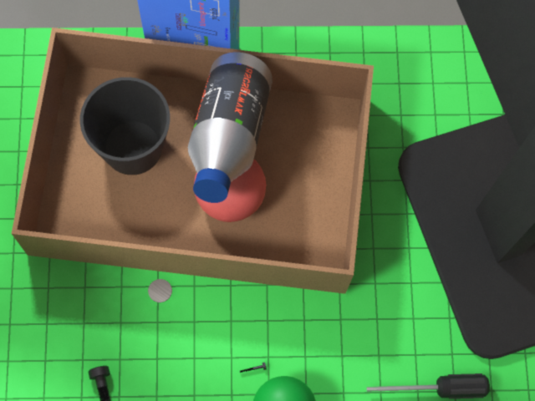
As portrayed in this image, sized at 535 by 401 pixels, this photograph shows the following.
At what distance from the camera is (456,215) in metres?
1.032

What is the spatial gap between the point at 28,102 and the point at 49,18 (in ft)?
3.108

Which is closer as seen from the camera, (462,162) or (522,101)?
(522,101)

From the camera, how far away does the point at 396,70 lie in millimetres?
1087

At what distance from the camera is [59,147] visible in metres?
1.051

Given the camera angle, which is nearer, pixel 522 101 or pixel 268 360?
pixel 522 101

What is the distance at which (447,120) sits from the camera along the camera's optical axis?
1072mm

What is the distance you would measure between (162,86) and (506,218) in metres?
0.357

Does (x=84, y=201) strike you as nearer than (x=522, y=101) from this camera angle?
No

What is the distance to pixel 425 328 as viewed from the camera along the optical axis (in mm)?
1009

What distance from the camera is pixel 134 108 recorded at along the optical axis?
1.034 m

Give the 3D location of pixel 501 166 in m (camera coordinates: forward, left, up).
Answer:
(1.048, -0.225, 0.033)

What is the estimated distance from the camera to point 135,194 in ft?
3.406

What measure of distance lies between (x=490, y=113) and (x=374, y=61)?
0.126 meters

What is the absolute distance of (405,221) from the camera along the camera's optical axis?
1040mm

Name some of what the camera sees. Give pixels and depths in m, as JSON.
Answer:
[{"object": "bottle", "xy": [228, 123], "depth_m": 0.934}, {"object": "bolt", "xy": [100, 381], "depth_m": 0.973}]

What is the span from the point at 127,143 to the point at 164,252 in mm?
149

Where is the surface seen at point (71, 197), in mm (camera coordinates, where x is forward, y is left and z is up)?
(1036, 186, 3)
